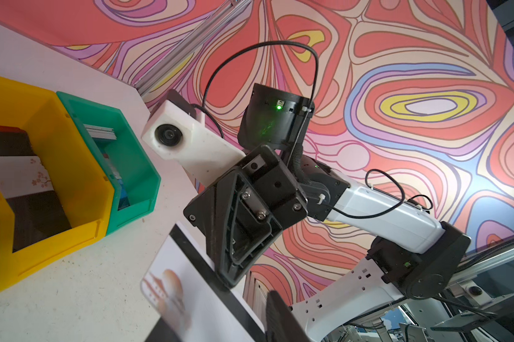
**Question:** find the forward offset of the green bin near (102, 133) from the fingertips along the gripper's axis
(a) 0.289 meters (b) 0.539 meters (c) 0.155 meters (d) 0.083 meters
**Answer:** a

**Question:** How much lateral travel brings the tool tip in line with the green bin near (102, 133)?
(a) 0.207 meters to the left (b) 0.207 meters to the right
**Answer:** a

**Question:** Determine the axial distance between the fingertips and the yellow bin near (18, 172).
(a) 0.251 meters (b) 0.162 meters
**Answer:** b

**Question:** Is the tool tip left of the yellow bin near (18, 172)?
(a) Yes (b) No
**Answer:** b

